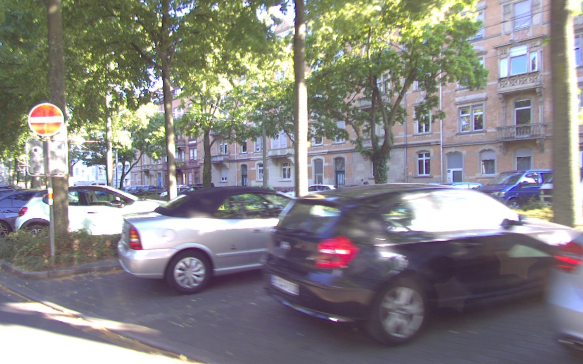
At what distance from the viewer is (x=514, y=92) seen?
3168 centimetres

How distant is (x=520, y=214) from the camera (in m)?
4.61

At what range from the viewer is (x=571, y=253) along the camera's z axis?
131 inches

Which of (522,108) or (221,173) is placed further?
(221,173)

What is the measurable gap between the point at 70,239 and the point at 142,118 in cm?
4261

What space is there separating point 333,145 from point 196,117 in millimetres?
17605

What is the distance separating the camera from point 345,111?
25114mm

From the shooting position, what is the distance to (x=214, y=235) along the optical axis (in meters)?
5.53

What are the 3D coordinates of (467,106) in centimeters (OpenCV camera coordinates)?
(1407, -593, 3477)

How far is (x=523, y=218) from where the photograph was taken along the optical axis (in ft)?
15.4

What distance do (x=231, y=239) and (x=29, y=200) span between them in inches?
265

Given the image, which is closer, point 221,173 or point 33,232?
point 33,232

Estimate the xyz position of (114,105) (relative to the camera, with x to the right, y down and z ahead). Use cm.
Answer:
(-679, -285, 1530)

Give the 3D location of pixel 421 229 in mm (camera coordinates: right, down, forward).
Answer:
(1185, 425, 3911)

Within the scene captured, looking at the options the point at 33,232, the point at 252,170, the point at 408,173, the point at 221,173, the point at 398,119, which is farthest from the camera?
the point at 221,173

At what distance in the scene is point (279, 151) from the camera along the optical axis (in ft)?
158

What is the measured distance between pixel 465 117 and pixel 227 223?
34.0 metres

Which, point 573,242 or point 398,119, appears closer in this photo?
point 573,242

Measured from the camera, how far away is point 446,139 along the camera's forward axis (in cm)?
3594

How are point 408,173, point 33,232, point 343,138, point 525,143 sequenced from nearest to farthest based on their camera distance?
point 33,232, point 343,138, point 525,143, point 408,173

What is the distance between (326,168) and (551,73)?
37.4 m

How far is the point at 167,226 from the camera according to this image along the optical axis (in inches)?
209

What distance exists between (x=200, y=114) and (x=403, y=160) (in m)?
18.6
